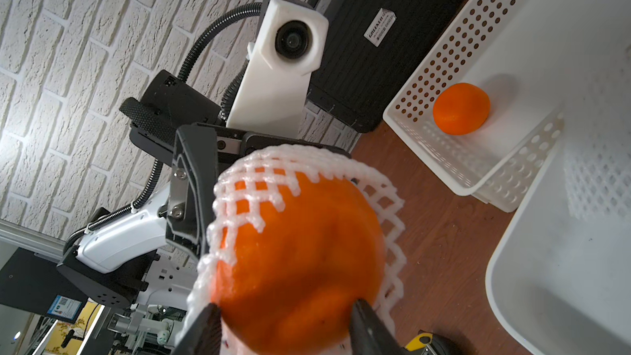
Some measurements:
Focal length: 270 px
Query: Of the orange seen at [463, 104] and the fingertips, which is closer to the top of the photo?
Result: The orange seen at [463, 104]
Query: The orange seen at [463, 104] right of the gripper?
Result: Yes
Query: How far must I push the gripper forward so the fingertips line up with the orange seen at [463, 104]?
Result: Approximately 333 millimeters
